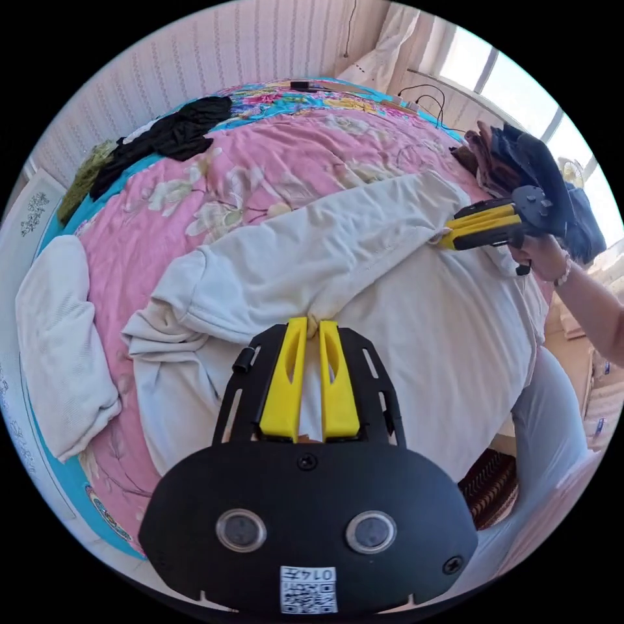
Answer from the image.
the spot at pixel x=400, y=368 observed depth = 20.3cm
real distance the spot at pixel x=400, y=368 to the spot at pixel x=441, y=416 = 9.9cm
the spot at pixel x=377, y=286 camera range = 22.1cm
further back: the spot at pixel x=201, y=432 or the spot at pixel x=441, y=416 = The spot at pixel x=441, y=416
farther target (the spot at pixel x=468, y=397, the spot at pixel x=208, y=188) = The spot at pixel x=208, y=188
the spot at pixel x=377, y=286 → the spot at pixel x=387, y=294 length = 1.7cm
